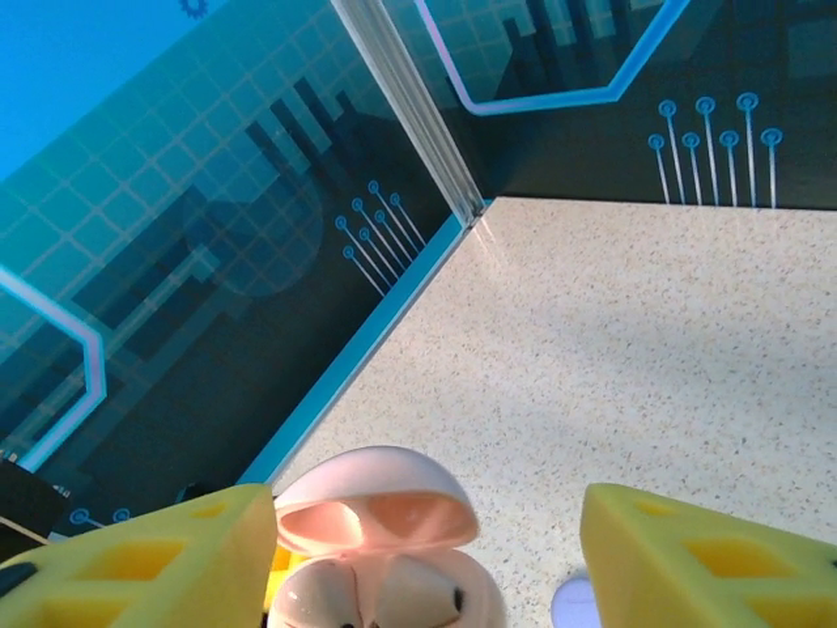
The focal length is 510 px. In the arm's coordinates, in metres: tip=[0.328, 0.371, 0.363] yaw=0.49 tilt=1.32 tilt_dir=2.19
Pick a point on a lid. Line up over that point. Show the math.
Lid: pixel (373, 503)
Spot straight below the gripper: (448, 528)
Gap right in the image ≈ -0.012 m
Gap up in the image ≈ 0.004 m
Image right, in the arm's axes = (cos(yaw), sin(yaw)) = (cos(0.49), sin(0.49)) = (0.882, 0.471)
Image up, in the arm's axes = (-sin(yaw), cos(yaw)) = (-0.471, 0.882)
Move = gap right × image right + gap up × image up = -0.012 × (0.882, 0.471) + 0.004 × (-0.471, 0.882) = (-0.012, -0.002) m
Target = tip + move = (0.328, 0.371) + (-0.012, -0.002) = (0.316, 0.369) m
Length of the move = √((-0.012)² + (-0.002)²) = 0.012 m
Lined up before the move (within 0.02 m)? 0.012 < 0.02, so yes
